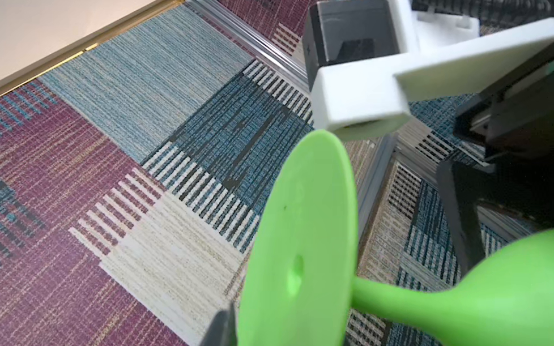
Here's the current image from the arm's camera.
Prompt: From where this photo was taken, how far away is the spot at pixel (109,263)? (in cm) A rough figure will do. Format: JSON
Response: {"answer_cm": 53}

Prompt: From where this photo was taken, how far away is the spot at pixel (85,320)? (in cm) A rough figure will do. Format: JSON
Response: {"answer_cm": 49}

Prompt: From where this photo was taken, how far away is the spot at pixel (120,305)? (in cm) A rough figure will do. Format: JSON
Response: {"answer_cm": 51}

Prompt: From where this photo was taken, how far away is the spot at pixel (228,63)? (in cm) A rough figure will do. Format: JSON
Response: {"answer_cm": 82}

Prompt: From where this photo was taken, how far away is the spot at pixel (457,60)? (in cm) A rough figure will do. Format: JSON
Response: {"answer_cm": 13}

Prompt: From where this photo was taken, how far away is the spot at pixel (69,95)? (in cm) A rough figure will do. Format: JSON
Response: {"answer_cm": 61}

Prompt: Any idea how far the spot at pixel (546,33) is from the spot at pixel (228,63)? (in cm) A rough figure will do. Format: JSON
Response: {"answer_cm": 75}

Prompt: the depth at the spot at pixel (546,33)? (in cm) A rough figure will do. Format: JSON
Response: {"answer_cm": 12}

